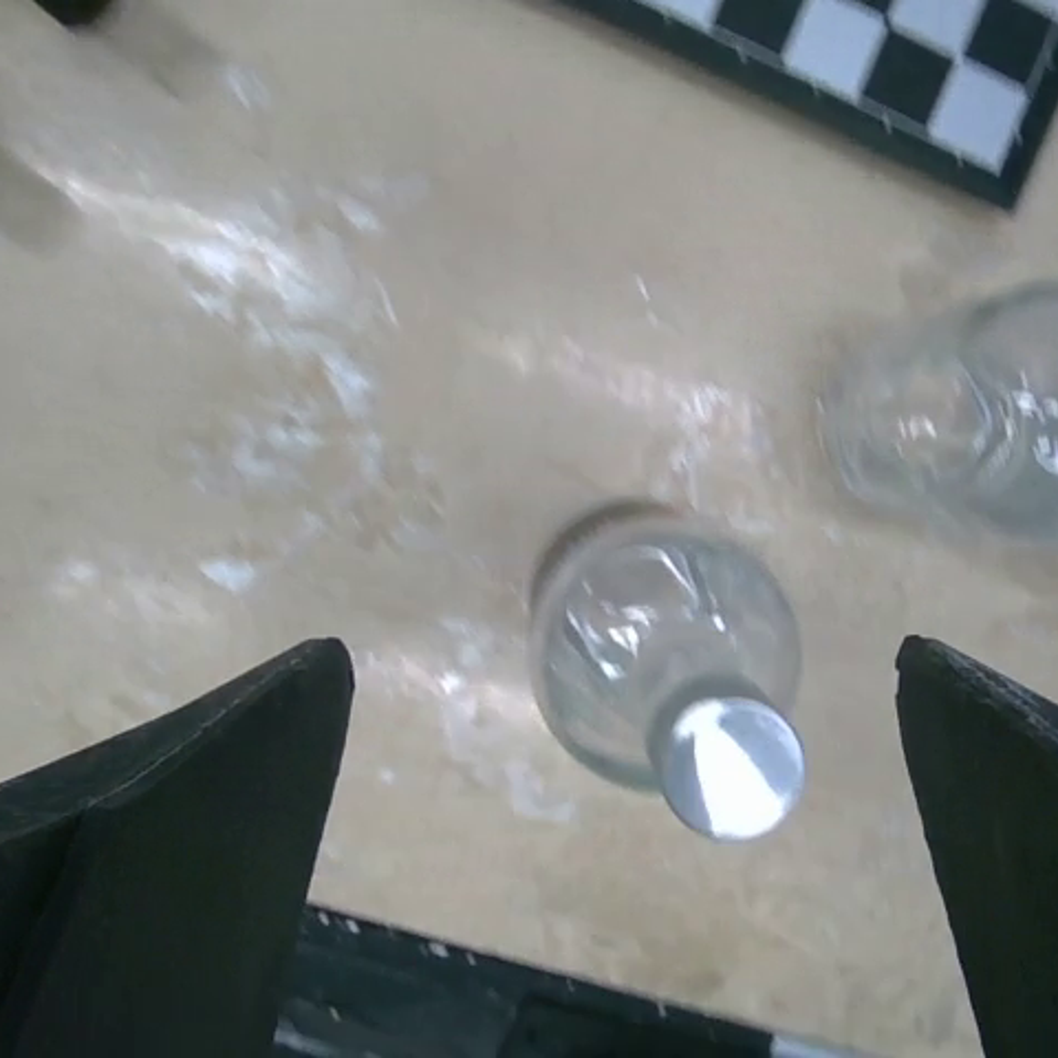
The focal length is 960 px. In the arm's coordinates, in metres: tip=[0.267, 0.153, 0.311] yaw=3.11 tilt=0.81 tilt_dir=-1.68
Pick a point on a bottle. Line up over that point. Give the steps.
Bottle: at (666, 629)
Where the gripper would land: (579, 619)
Offset right in the picture ~ 0.025 m
Offset up in the picture ~ 0.000 m
Picture right, in the arm's axes = (cos(yaw), sin(yaw)) = (cos(3.11), sin(3.11)) = (-1.000, 0.032)
Picture up, in the arm's axes = (-sin(yaw), cos(yaw)) = (-0.032, -1.000)
Move = offset right * picture right + offset up * picture up = 0.025 * (-1.000, 0.032) + 0.000 * (-0.032, -1.000) = (-0.025, 0.001) m
New position = tip + move = (0.267, 0.153) + (-0.025, 0.001) = (0.242, 0.154) m
Distance to move = sqrt((-0.025)**2 + 0.001**2) = 0.025 m
Lined up before moving (within 0.02 m)? 0.025 >= 0.02, so no
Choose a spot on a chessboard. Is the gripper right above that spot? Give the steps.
Chessboard: at (931, 78)
Where the gripper would land: (579, 619)
Offset right in the picture ~ 0.157 m
Offset up in the picture ~ 0.228 m
Picture right, in the arm's axes = (cos(yaw), sin(yaw)) = (cos(3.11), sin(3.11)) = (-1.000, 0.032)
Picture up, in the arm's axes = (-sin(yaw), cos(yaw)) = (-0.032, -1.000)
Move = offset right * picture right + offset up * picture up = 0.157 * (-1.000, 0.032) + 0.228 * (-0.032, -1.000) = (-0.164, -0.223) m
New position = tip + move = (0.267, 0.153) + (-0.164, -0.223) = (0.103, -0.070) m
Distance to move = sqrt((-0.164)**2 + (-0.223)**2) = 0.277 m
Lined up (within 0.02 m)? 0.277 >= 0.02, so no
